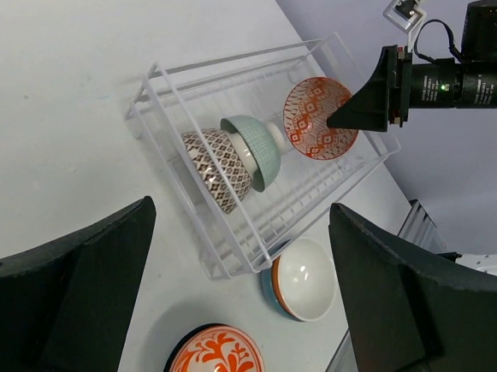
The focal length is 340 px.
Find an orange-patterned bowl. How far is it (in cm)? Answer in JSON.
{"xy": [313, 100], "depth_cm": 47.2}
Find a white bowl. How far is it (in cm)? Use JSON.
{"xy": [305, 274], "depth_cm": 52.6}
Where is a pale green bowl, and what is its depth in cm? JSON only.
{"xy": [252, 130], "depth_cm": 41.6}
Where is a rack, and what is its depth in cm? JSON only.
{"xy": [179, 100], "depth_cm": 35.6}
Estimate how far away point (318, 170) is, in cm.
67.1
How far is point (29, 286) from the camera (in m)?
0.068
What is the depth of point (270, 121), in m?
0.639
